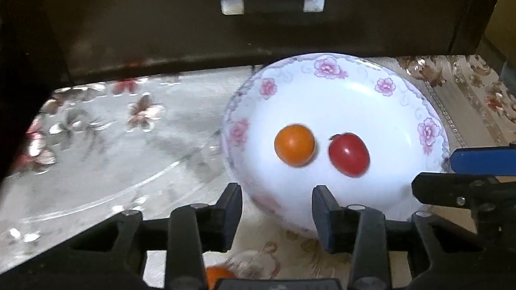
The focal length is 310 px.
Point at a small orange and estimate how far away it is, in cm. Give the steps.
Pixel: (294, 142)
Edges: (286, 126), (305, 164)
Apparent size = √((305 − 286)² + (164 − 126)²) = 42 px
True size ≈ 3.3 cm
Distance from the camera = focal length × true size ÷ apparent size = 310 × 3.3 ÷ 42 = 24.4 cm
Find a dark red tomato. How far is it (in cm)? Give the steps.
Pixel: (348, 152)
Edges: (344, 133), (353, 176)
Apparent size = √((353 − 344)² + (176 − 133)²) = 44 px
True size ≈ 3.5 cm
Distance from the camera = focal length × true size ÷ apparent size = 310 × 3.5 ÷ 44 = 24.7 cm
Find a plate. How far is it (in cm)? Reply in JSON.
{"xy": [329, 93], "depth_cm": 29.1}
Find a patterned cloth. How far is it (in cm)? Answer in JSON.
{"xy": [104, 148], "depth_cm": 25.2}
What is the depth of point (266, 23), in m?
0.29
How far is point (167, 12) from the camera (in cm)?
26.4
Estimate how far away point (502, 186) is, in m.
0.11
